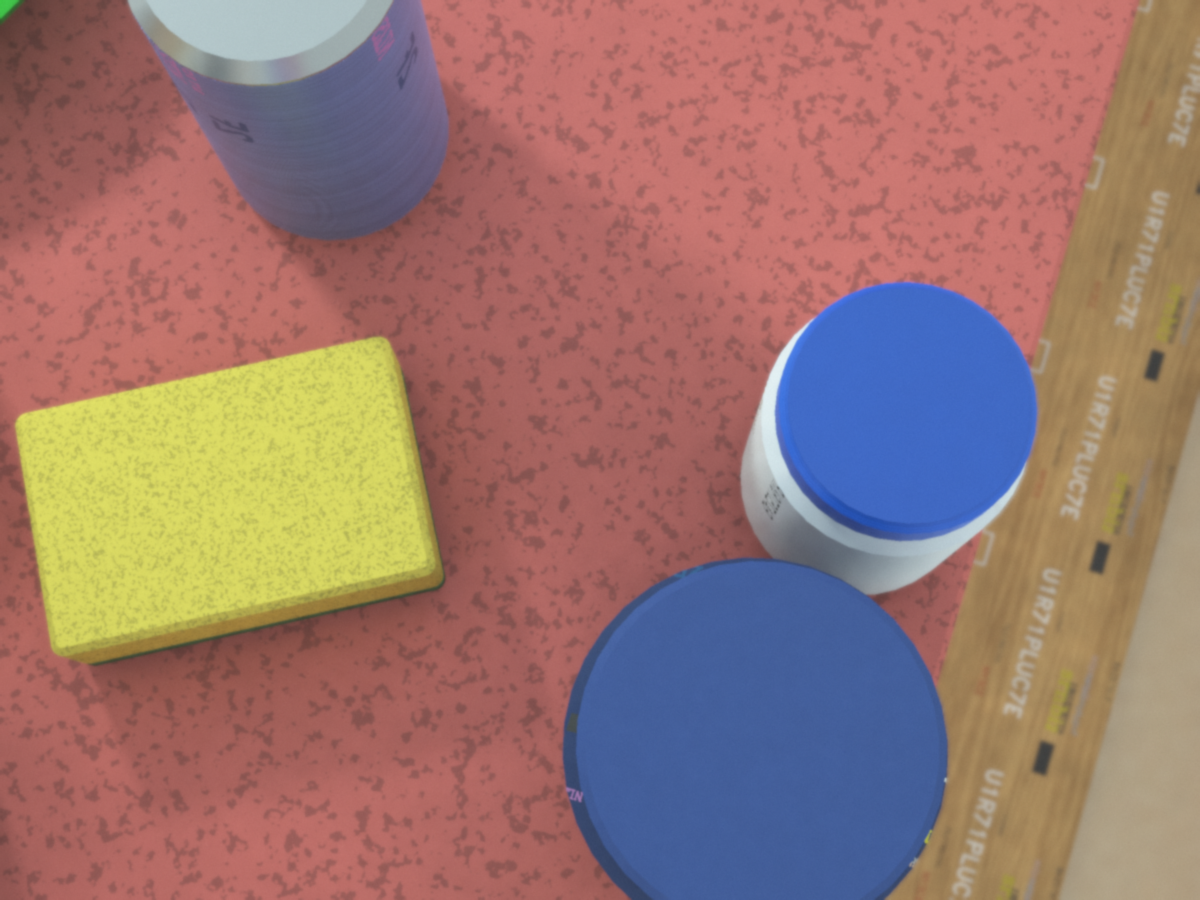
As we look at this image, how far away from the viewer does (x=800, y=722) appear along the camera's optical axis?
38.8 cm

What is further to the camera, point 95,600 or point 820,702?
point 95,600

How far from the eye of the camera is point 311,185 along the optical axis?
484 mm

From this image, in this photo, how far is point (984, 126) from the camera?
539mm

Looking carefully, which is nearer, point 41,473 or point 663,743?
point 663,743

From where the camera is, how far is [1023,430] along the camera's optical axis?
418mm

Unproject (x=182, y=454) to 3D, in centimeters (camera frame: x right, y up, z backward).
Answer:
(-11.1, -0.1, -48.8)

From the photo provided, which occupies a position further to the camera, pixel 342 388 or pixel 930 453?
pixel 342 388

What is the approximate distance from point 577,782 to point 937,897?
1.008 m

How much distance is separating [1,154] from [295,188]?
111mm

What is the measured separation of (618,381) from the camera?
525 mm

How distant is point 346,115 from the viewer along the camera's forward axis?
447 mm

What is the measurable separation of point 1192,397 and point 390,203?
1.041m

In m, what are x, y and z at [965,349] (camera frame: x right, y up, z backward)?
(0.084, 0.023, -0.422)

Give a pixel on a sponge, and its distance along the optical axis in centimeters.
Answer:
(228, 503), 48.5 centimeters

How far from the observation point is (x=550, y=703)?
0.507 metres

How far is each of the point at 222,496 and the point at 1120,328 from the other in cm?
107.6

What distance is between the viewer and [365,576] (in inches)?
18.93
